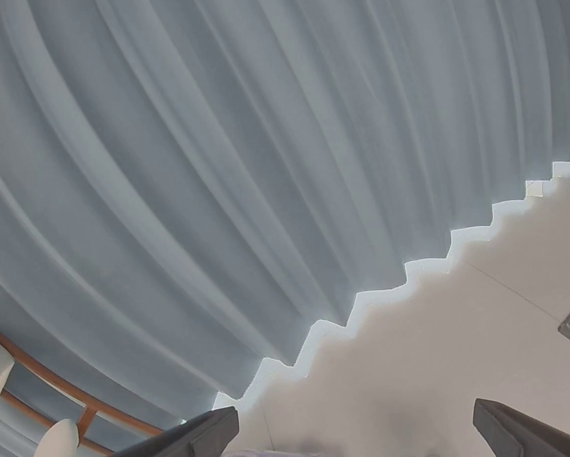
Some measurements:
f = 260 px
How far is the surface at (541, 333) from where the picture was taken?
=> Estimated at 35.7cm.
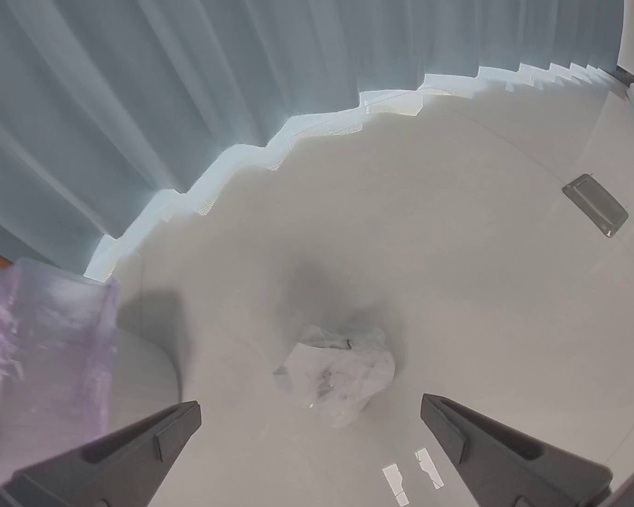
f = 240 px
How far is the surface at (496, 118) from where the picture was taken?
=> Estimated at 43.2cm.
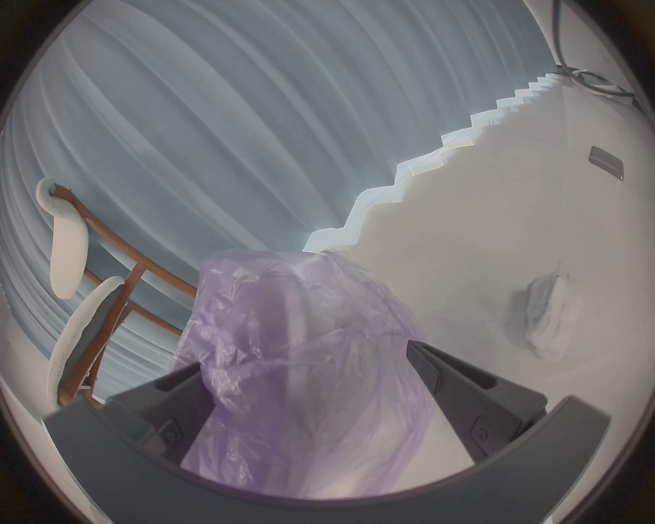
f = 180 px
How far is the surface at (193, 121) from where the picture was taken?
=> Estimated at 29.6cm.
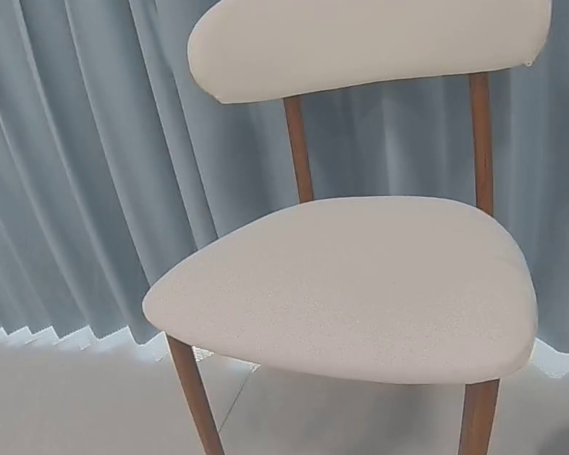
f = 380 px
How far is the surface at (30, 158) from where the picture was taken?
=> Estimated at 89.6cm.
